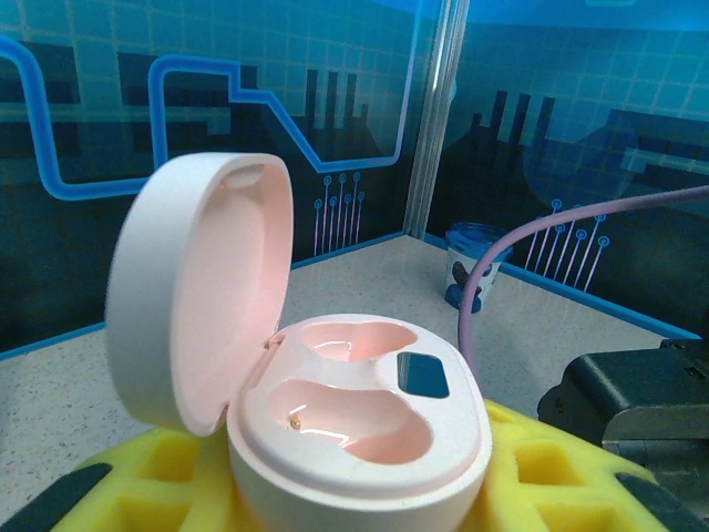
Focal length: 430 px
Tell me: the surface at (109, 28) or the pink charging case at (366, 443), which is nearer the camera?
Should be the pink charging case at (366, 443).
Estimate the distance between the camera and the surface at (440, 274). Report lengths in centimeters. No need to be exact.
74 cm, roughly.
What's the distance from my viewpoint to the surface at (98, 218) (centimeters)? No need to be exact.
About 48 cm from the camera.
